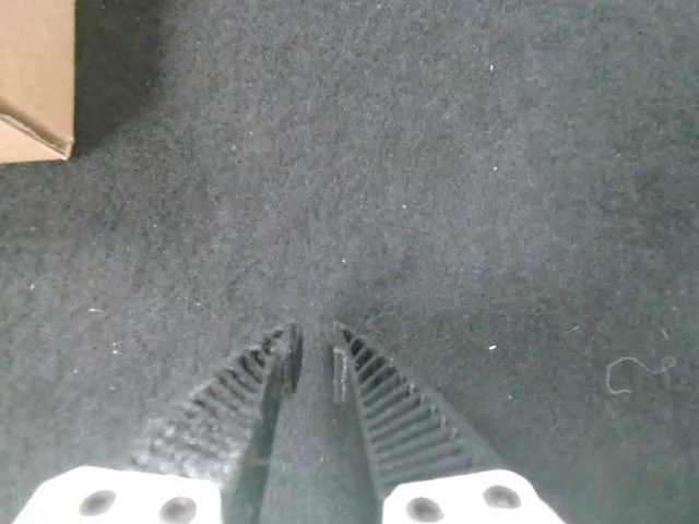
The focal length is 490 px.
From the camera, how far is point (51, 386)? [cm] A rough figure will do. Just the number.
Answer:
15
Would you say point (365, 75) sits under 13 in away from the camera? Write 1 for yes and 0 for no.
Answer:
1
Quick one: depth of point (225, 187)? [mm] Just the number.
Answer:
153
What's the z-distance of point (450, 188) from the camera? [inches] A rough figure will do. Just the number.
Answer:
6
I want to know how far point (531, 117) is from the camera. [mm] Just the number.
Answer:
150
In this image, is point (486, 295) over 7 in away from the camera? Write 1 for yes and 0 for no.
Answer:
0
